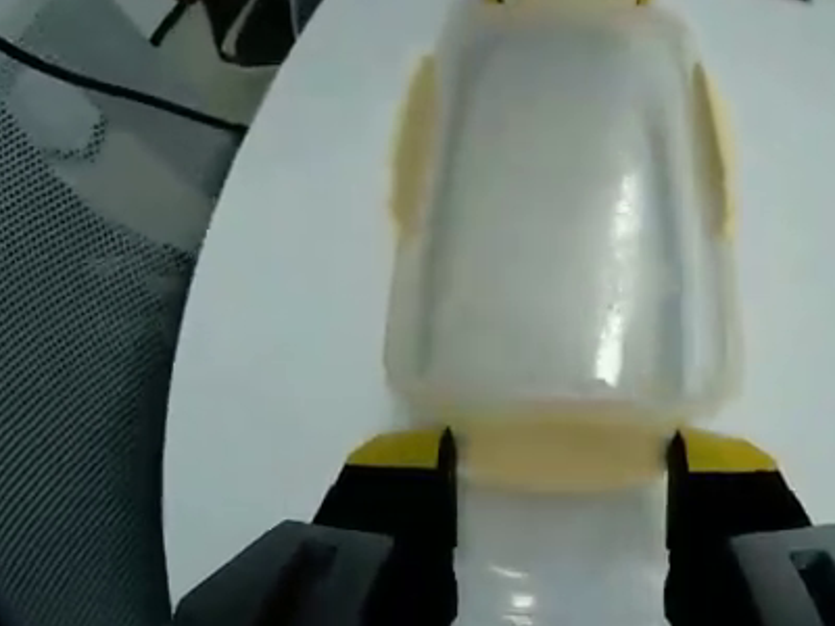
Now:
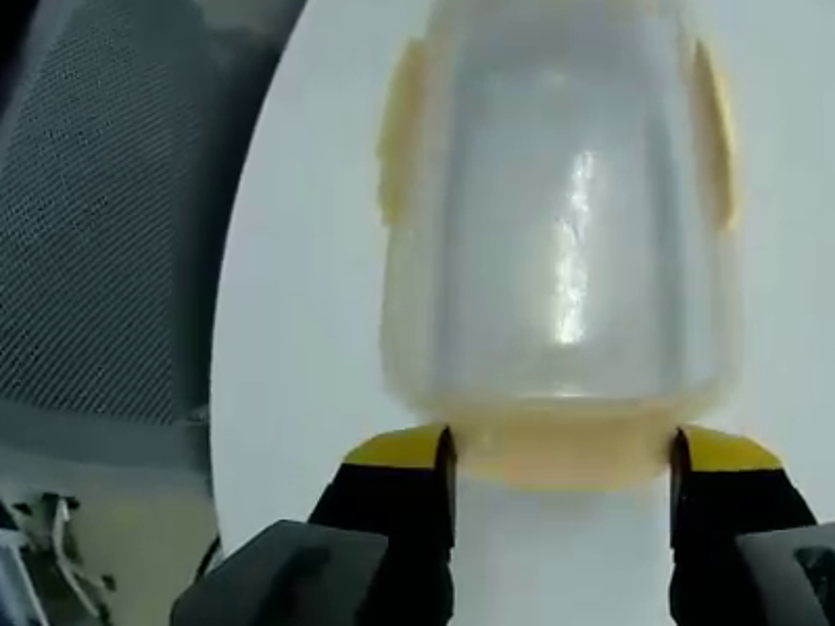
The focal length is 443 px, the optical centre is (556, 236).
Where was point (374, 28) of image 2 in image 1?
[273, 410]
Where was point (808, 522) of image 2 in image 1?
on the gripper
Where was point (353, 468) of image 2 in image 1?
on the gripper
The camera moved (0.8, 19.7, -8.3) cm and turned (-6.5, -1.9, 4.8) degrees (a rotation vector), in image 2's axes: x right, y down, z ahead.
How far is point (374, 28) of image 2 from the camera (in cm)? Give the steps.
In image 1: (273, 410)
Lens distortion: too large to triangulate
Depth by eye: about 24.1 cm
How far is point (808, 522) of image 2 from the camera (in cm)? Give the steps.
In image 1: it moves with the camera, so can't triangulate
Depth by eye: about 5.6 cm
